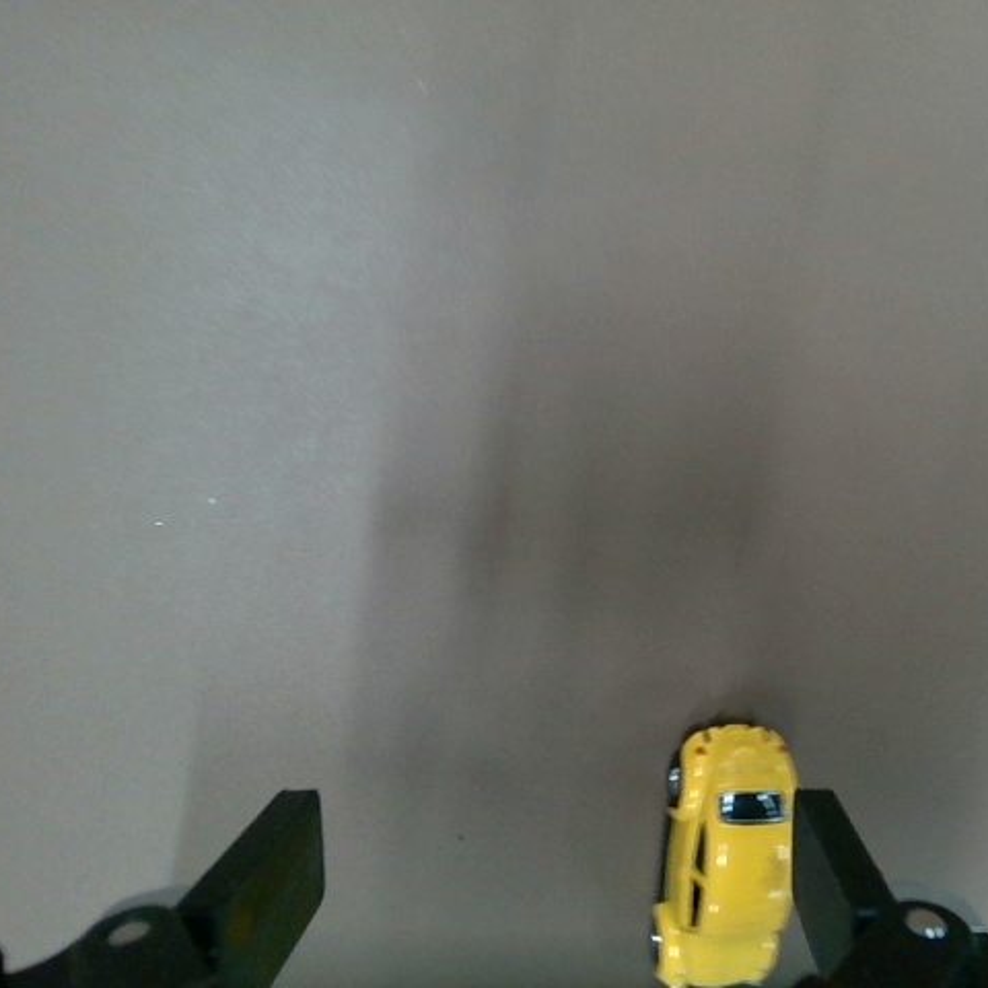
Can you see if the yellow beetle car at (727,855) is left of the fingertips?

No.

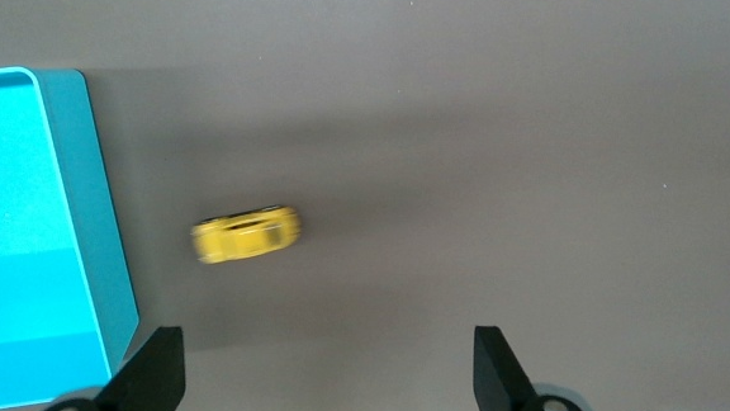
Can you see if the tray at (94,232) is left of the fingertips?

Yes.

